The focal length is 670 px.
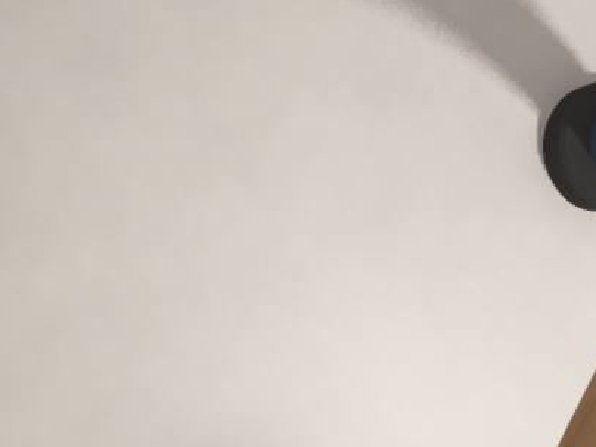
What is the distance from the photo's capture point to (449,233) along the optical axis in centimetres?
44.6

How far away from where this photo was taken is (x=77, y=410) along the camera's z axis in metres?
0.377

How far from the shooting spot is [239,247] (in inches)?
16.06

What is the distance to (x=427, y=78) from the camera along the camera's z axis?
44.7cm

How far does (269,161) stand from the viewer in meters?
0.416

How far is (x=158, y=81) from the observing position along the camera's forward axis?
15.79 inches

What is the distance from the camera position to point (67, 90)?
1.270 feet
